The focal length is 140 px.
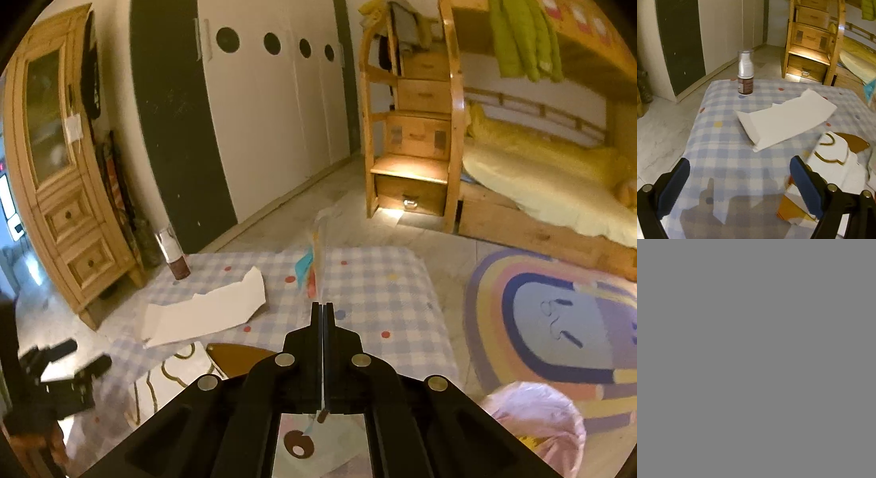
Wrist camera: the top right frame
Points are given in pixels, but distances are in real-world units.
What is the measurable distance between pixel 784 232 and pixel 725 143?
14.8 cm

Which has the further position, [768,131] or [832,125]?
[832,125]

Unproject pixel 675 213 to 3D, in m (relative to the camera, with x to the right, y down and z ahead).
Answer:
(-0.094, 0.115, 0.120)

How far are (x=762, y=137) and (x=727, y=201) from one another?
109 millimetres

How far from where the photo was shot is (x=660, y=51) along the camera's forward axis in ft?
2.176

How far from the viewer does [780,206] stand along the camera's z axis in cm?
13.7

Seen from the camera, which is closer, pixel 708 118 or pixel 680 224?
pixel 680 224

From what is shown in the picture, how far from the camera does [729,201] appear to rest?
0.457ft

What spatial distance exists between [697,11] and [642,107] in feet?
2.976

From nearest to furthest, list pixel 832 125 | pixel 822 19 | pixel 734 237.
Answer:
pixel 734 237 < pixel 832 125 < pixel 822 19

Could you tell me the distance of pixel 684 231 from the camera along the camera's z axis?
0.103m

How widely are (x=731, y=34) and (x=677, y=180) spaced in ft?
5.132

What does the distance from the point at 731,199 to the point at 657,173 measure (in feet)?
2.086

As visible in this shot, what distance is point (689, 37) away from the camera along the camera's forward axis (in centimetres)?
81.2

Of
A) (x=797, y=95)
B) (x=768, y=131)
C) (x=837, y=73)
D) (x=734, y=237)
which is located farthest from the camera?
(x=837, y=73)

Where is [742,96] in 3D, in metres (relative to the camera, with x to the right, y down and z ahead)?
(-0.030, -0.050, 0.297)

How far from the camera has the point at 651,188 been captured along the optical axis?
5.7 centimetres

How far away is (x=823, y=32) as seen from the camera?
1.168 metres

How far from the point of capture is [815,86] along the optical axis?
14.33 inches

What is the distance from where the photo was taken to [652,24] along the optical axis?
0.528 m

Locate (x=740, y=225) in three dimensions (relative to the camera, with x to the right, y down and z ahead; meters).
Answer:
(-0.013, 0.115, 0.119)

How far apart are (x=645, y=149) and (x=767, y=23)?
2650 mm

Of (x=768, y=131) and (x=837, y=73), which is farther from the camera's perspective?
(x=837, y=73)
